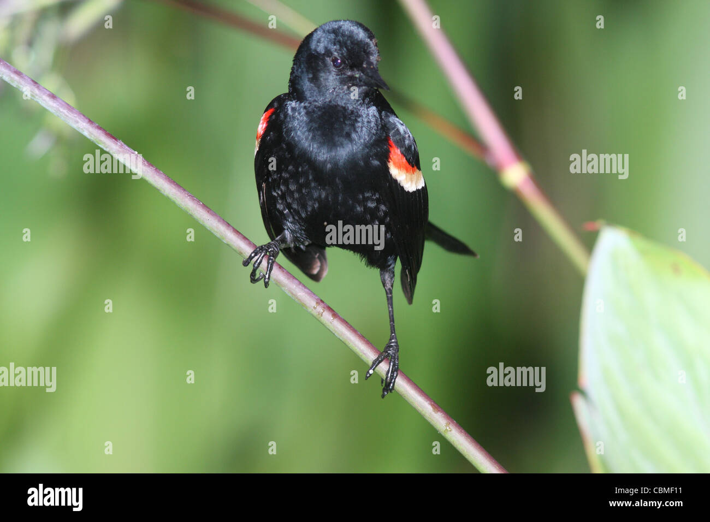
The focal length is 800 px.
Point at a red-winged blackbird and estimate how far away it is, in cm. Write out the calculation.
Position in the image: (343, 170)
Endpoints: (314, 31), (388, 392)
Apparent size = √((388 − 314)² + (392 − 31)²) = 369 px
True size ≈ 16.8 cm
Depth = focal length × true size ÷ apparent size = 800 × 16.8 ÷ 369 = 36.4 cm
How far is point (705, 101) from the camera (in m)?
0.463
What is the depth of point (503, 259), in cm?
49.0
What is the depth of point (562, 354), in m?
0.496
